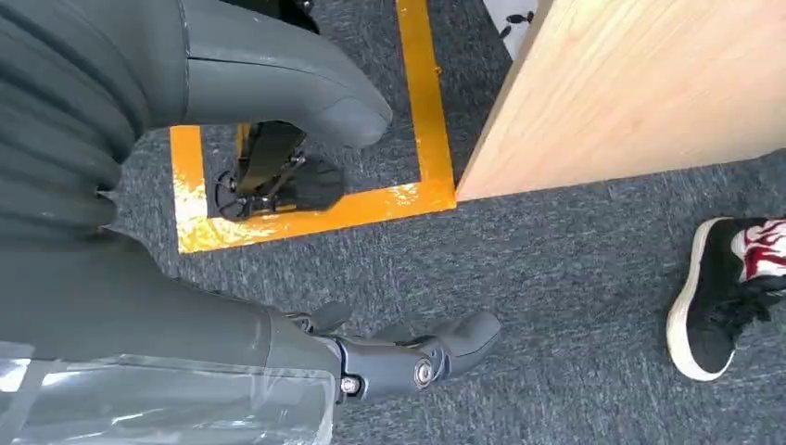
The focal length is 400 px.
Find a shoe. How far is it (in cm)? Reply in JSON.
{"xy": [735, 285], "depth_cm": 61.9}
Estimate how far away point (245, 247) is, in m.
0.765
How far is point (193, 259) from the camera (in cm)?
76.7
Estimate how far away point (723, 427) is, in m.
0.681
